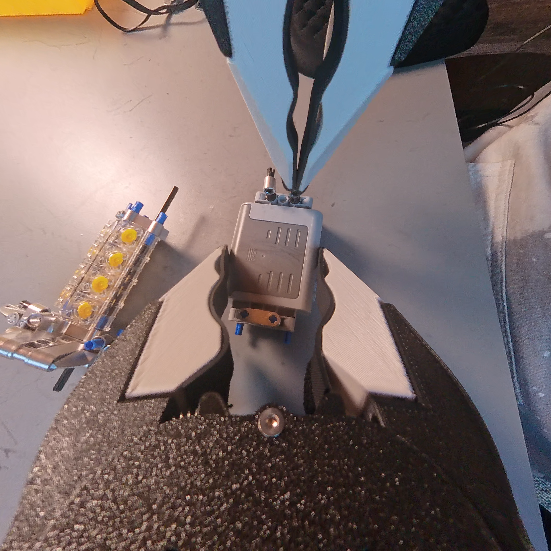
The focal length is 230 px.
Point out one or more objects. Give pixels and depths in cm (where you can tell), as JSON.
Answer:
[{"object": "small pin", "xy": [294, 198], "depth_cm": 14.7}, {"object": "clear brick assembly", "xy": [98, 277]}, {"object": "bench", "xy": [104, 119], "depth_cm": 22.5}, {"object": "grey motor block", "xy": [275, 256], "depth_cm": 13.9}]

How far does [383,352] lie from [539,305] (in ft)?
0.497

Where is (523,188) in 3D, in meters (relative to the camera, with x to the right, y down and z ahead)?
(0.179, -0.063, 0.167)

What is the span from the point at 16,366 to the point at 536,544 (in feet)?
1.080

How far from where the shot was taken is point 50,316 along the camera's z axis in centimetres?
12.8

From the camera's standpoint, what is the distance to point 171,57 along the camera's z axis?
0.242 meters

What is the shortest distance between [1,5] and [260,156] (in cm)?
37.8

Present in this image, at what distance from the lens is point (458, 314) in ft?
0.499

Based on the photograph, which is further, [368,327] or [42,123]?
[42,123]

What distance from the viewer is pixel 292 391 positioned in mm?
148

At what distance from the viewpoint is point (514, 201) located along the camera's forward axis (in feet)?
0.551

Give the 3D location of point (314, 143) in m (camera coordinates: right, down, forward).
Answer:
(0.018, -0.061, 0.106)

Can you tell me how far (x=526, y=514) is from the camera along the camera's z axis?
0.122 m

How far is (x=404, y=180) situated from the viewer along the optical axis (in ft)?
0.598

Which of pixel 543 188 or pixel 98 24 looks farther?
pixel 98 24

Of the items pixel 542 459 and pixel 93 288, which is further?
pixel 542 459

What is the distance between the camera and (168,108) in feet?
0.731

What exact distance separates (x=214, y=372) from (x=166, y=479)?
2.7 cm
